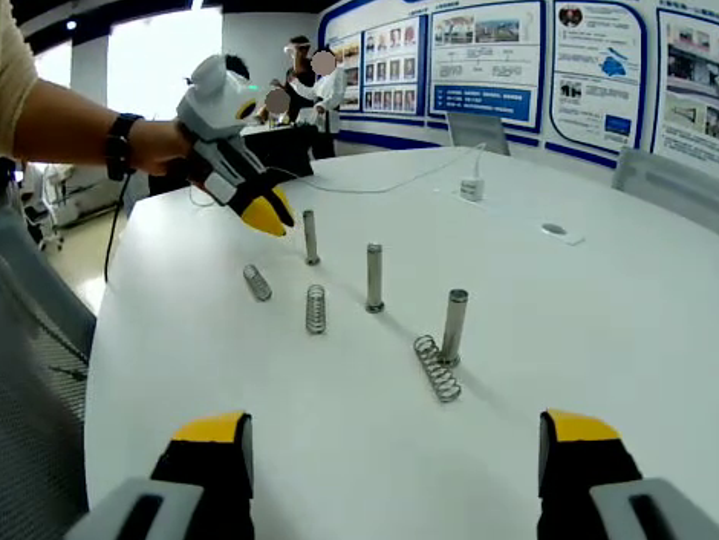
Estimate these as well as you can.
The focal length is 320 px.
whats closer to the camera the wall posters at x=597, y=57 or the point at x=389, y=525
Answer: the point at x=389, y=525
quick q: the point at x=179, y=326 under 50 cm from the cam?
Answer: yep
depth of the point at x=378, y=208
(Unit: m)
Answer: approx. 0.50 m
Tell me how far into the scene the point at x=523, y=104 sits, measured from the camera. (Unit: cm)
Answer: approx. 189 cm
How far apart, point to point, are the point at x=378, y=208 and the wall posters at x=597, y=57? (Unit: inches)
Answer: approx. 80 in
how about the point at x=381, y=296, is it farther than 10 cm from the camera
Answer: yep
